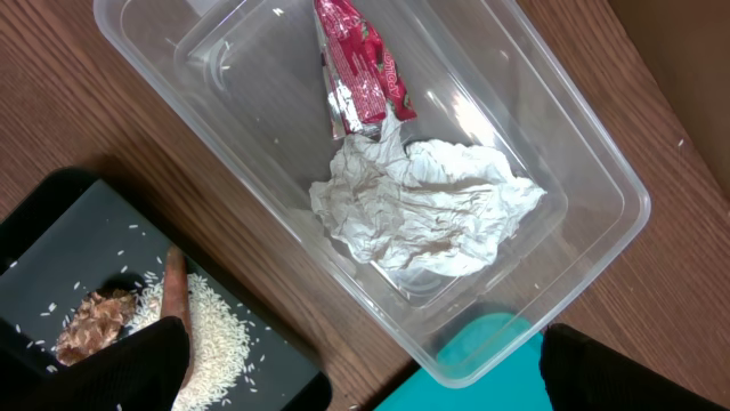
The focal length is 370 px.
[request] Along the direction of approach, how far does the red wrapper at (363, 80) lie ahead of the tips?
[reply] roughly 8.4 in
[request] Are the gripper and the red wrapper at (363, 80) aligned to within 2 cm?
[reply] no
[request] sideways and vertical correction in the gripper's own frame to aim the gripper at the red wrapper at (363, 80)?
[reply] left 0.1 in and up 1.4 in
